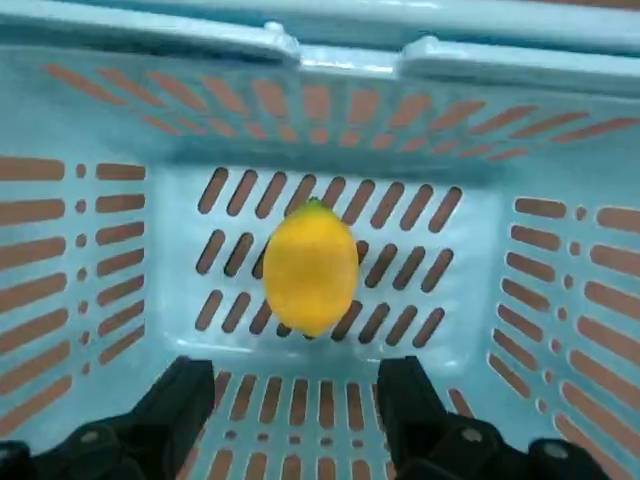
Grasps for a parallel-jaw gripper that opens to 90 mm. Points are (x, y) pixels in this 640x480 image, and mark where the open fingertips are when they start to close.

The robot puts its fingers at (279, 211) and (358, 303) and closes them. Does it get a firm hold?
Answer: Yes

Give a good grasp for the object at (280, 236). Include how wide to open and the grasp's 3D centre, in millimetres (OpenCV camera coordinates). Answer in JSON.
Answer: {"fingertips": [[271, 313], [347, 212]], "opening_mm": 90, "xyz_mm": [-10, 14, 271]}

